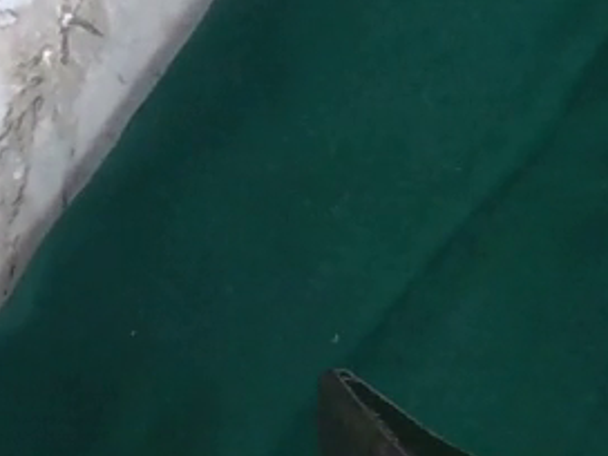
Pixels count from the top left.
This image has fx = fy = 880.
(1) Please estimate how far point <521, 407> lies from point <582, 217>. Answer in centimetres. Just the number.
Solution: 5.4
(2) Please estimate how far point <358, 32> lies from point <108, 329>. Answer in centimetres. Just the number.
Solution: 9.3
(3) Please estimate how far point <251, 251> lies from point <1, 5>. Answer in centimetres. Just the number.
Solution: 11.9
